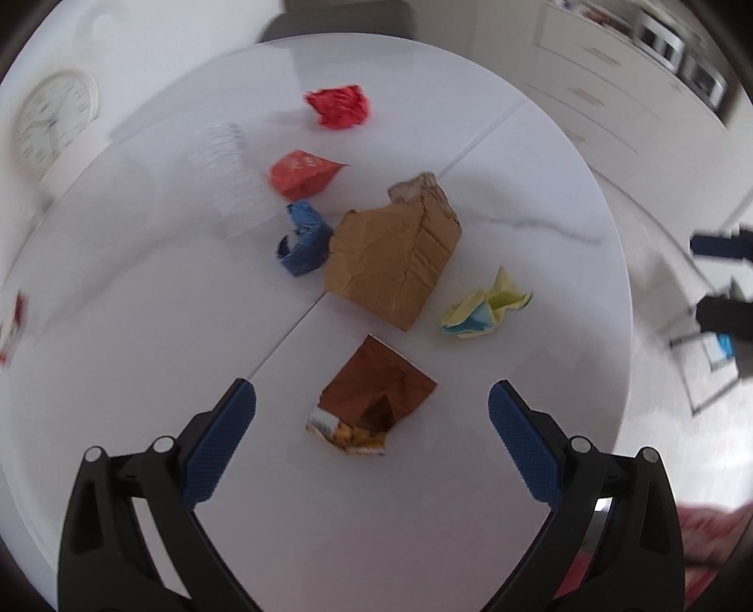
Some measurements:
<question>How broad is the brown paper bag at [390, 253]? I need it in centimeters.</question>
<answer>6.6 centimeters</answer>
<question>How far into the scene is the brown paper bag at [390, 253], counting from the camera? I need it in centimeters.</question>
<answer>14.7 centimeters</answer>
